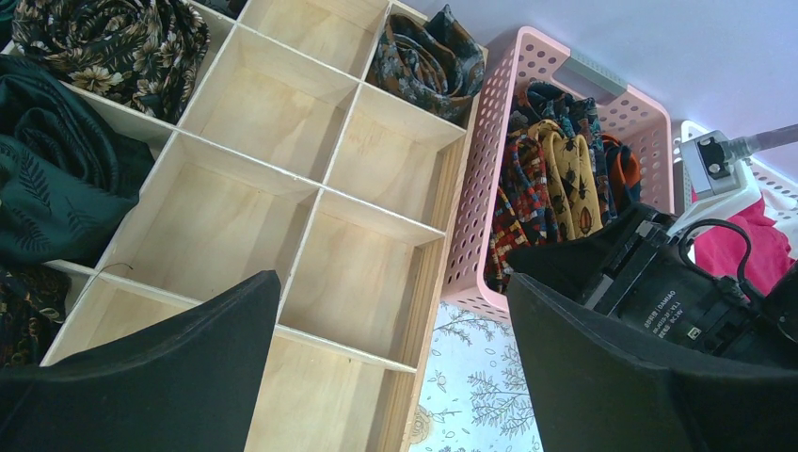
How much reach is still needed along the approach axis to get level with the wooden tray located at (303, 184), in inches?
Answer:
5.7in.
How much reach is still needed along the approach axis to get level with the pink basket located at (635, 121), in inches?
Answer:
12.5in.
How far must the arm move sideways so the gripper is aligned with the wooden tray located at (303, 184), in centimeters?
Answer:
7.3cm to the left.
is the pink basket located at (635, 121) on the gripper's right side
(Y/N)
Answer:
Y.
